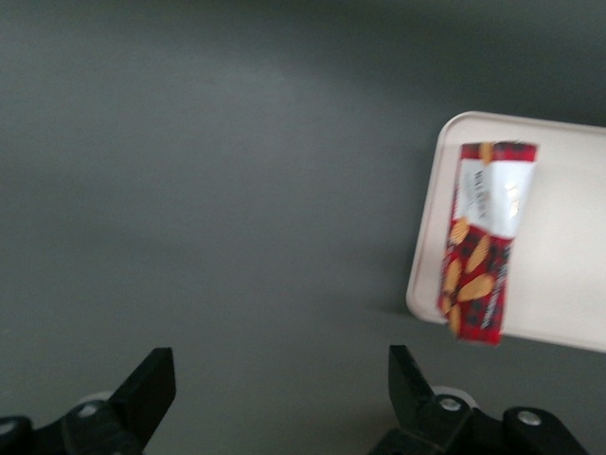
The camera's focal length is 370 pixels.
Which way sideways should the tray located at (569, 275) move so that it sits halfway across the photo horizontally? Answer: left
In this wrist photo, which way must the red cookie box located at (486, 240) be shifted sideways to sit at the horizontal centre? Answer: left
